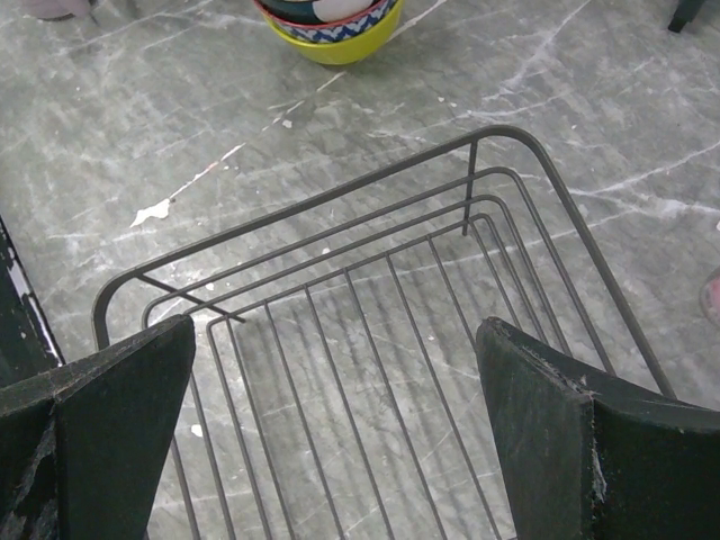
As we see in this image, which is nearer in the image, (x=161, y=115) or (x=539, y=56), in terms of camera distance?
(x=539, y=56)

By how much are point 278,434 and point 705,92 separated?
381mm

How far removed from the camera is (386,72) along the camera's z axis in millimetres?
384

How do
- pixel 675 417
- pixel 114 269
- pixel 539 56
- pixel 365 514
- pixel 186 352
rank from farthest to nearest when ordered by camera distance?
pixel 114 269, pixel 539 56, pixel 365 514, pixel 186 352, pixel 675 417

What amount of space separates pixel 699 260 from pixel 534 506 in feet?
0.945

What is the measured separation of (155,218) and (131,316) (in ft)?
0.266

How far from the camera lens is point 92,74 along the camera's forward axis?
436 mm

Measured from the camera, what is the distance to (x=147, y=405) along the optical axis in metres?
0.117

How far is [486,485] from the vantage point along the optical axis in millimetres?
314

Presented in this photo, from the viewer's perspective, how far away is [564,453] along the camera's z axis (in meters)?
0.088

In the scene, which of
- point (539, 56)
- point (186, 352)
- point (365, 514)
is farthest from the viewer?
point (539, 56)

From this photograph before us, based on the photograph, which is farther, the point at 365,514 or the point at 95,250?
the point at 95,250

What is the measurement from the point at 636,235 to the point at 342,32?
241 mm

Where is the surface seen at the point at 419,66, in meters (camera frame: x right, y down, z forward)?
(0.046, -0.158, 0.380)

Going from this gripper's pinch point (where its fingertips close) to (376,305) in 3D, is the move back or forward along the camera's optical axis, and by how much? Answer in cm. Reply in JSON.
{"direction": "forward", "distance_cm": 20.0}

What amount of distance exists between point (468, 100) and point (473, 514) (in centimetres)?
28.9

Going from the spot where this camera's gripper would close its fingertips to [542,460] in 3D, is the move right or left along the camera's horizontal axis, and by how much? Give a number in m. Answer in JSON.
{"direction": "right", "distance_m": 0.045}

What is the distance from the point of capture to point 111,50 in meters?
0.438

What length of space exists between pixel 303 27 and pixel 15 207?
304 millimetres

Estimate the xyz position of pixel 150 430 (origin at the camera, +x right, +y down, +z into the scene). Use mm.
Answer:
(-51, 39, 118)

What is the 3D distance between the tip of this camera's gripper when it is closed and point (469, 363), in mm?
204

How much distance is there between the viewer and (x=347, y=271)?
0.354 metres

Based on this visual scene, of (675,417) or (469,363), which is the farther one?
(469,363)

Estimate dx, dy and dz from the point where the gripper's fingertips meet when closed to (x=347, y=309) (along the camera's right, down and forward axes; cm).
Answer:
(-0.2, 1.1, 20.3)

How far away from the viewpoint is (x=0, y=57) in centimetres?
46.1

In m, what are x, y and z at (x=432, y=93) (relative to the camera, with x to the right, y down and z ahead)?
(0.055, -0.135, 0.373)

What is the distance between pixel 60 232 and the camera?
0.410 m
